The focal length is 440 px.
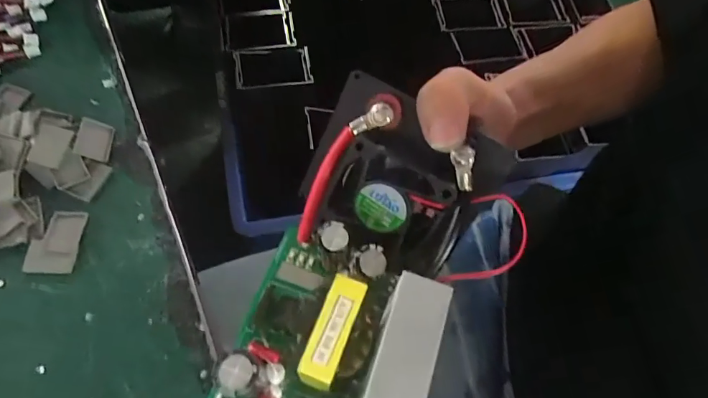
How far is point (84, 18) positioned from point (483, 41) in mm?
567

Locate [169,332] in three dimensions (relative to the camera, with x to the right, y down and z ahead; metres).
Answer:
(-0.097, 0.070, 0.229)

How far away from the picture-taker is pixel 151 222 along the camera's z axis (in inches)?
9.85

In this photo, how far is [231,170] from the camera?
615 mm

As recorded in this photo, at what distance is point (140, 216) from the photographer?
0.822ft

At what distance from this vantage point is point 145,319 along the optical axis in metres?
0.229

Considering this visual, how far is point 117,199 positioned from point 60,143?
47 mm

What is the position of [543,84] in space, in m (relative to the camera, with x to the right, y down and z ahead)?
(0.130, -0.079, 0.303)

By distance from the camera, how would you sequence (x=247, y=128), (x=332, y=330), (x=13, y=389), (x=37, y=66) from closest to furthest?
1. (x=332, y=330)
2. (x=13, y=389)
3. (x=37, y=66)
4. (x=247, y=128)

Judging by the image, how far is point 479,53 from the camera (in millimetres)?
711

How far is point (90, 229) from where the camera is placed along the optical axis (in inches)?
9.63

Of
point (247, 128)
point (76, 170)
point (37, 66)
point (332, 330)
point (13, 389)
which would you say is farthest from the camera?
point (247, 128)

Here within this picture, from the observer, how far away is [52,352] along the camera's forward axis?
8.54 inches

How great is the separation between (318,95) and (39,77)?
37.3 centimetres

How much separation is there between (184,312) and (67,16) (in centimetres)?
22.6

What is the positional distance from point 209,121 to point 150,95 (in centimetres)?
14.1

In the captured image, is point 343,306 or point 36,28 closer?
point 343,306

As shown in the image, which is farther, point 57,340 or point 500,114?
point 500,114

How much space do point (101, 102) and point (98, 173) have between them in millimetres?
53

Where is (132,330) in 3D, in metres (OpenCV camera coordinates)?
(-0.116, 0.068, 0.226)

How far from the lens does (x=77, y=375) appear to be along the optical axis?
214mm

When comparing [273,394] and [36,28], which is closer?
[273,394]

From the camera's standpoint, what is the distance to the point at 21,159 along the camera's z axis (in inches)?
9.55
